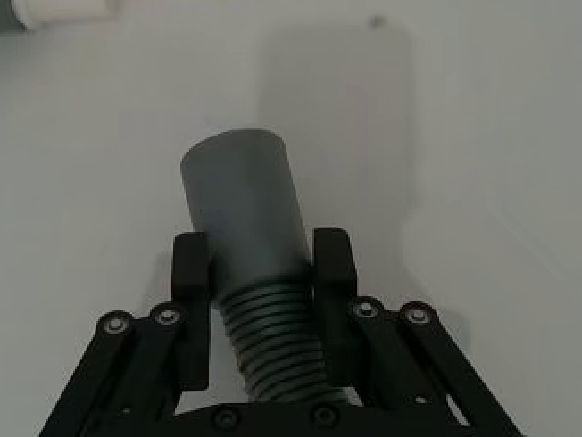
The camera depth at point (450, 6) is 18.7 centimeters.
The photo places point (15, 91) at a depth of 18.8 centimeters.
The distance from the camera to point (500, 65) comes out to 18.1 centimeters.
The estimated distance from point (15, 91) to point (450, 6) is 12.1 centimeters.
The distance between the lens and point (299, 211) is 17.2 centimeters.
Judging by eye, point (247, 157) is 16.8 centimeters from the camera.
